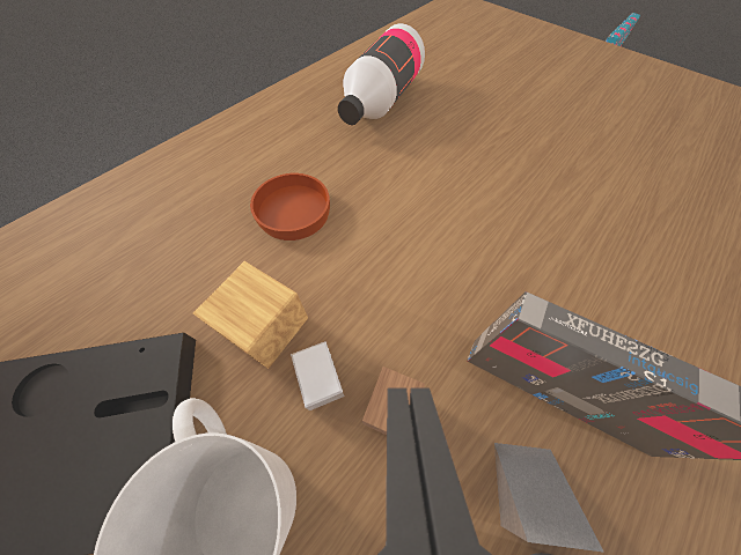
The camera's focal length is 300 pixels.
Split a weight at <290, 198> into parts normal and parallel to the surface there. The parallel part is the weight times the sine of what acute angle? 0°
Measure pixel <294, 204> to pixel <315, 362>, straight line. 18 centimetres
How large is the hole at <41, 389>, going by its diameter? 4 centimetres
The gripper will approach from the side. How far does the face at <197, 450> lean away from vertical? 6°
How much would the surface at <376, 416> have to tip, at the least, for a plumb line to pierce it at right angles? 0°
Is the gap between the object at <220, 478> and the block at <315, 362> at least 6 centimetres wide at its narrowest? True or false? false
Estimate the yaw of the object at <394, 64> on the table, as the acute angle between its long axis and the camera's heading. 26°
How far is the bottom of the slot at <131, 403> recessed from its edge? 2 centimetres
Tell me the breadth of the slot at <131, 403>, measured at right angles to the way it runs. 1 centimetre
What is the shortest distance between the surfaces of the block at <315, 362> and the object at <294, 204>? 12 centimetres
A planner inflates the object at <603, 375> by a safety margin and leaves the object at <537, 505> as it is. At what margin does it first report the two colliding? 3 centimetres
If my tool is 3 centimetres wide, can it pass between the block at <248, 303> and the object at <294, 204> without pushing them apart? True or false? true
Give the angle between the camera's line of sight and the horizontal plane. 61°
